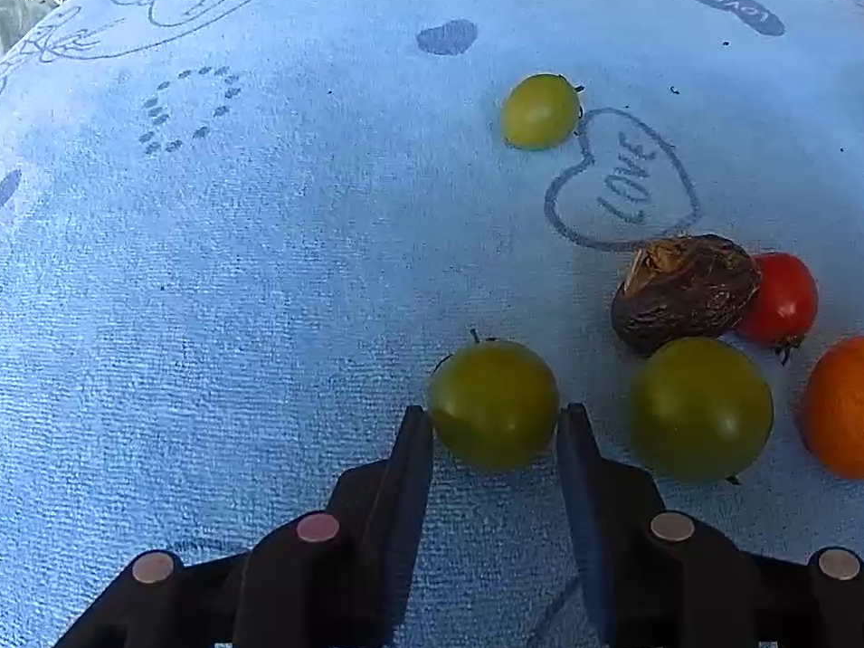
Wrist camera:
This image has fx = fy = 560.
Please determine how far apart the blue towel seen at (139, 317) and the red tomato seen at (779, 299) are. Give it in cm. Roughly 18.7 cm in a straight line.
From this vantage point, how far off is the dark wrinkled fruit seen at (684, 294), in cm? The camera is 13.3 cm from the dark wrinkled fruit seen at (684, 294).
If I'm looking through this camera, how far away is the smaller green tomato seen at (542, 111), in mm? It's 194 mm away.
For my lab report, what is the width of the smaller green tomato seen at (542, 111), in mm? Roughly 32 mm.
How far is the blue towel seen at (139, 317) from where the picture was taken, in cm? 14.3 cm or so.
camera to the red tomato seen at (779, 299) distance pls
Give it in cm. Depth: 14.2 cm.
